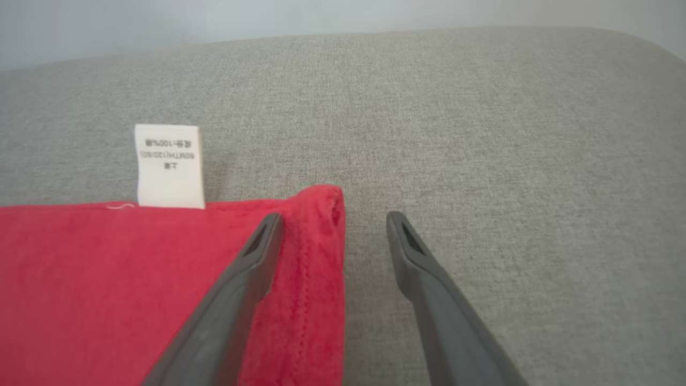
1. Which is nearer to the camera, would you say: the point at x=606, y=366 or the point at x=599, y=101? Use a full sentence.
Looking at the point at x=606, y=366 and the point at x=599, y=101, what sits nearer the lens is the point at x=606, y=366.
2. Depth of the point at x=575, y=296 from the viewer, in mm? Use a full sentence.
The range from the camera to the point at x=575, y=296 is 92 mm.
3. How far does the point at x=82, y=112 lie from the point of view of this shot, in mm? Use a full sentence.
Along the camera's viewing axis, the point at x=82, y=112 is 160 mm out.
